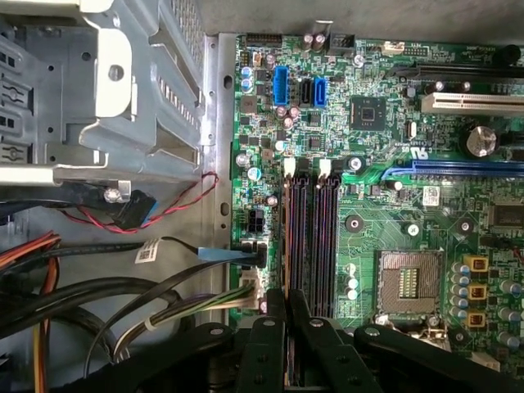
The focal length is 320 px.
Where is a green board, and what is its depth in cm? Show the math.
Position in the image: (324, 133)
Edge pixels: (377, 40), (377, 313)
Size in the image = 313 − 40 = 273 px
Actual size ≈ 17.8 cm
Depth = focal length × actual size ÷ size in the image = 320 × 17.8 ÷ 273 = 20.9 cm
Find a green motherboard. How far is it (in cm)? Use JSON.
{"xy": [424, 239], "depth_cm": 21.4}
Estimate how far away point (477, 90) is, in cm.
20.8
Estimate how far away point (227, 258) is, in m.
0.19
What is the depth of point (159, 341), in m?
0.22
